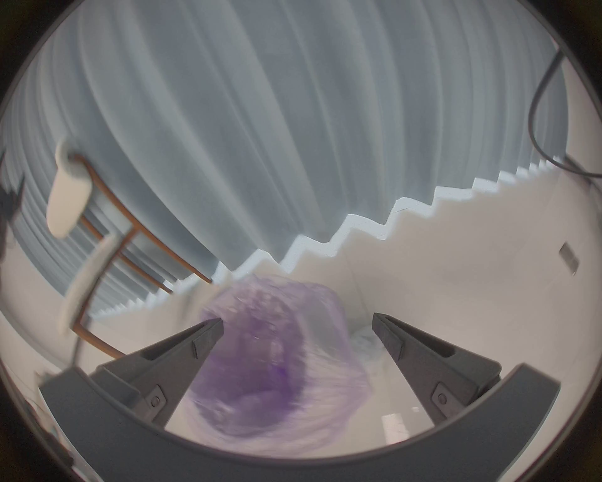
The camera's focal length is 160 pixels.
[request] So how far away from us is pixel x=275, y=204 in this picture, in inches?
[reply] 19.3 inches.
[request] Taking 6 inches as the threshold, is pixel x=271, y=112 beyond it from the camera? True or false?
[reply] True.
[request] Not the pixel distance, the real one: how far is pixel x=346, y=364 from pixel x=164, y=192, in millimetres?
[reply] 552 millimetres.
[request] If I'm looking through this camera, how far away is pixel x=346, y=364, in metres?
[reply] 0.134 metres.
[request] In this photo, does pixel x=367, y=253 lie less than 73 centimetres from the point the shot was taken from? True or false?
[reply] True.
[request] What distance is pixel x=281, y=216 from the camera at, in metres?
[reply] 0.521 metres.
